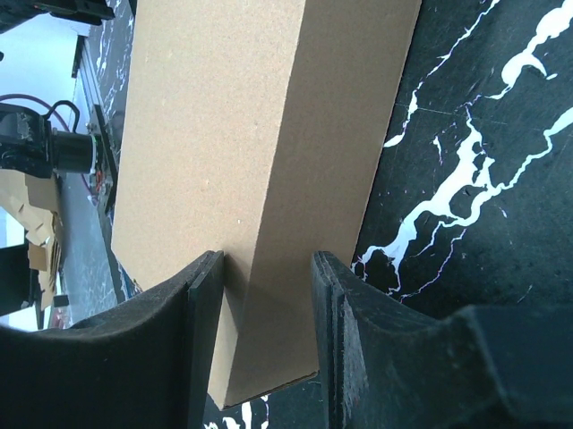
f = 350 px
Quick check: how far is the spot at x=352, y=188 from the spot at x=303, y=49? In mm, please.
It comes to 60 mm.

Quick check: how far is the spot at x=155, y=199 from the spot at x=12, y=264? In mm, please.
It comes to 1375 mm.

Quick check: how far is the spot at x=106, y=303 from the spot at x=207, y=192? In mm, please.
It comes to 478 mm.

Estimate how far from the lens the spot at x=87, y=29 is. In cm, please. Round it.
It's roughly 67 cm from the lens.

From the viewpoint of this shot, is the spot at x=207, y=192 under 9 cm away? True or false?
false

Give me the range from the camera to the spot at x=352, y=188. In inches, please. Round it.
Close to 6 in.

